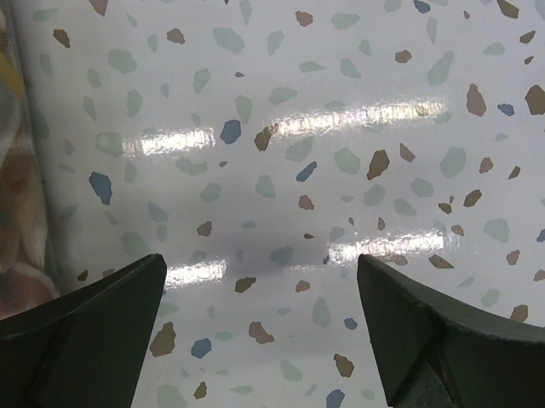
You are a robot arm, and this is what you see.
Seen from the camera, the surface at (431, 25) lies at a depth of 0.204 meters.
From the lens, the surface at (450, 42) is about 0.205 meters away.
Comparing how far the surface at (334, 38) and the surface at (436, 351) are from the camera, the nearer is the surface at (436, 351).
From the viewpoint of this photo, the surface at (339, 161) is 0.211 meters away.
